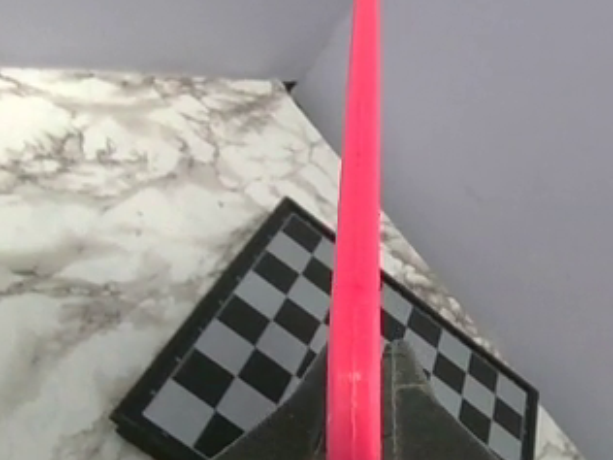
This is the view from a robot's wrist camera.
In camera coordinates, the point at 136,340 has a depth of 53.3 cm.
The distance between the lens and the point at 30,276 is 52.4 cm.
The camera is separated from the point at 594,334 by 77.0 cm.
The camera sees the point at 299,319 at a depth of 60.9 cm.
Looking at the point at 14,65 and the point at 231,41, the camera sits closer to the point at 14,65.
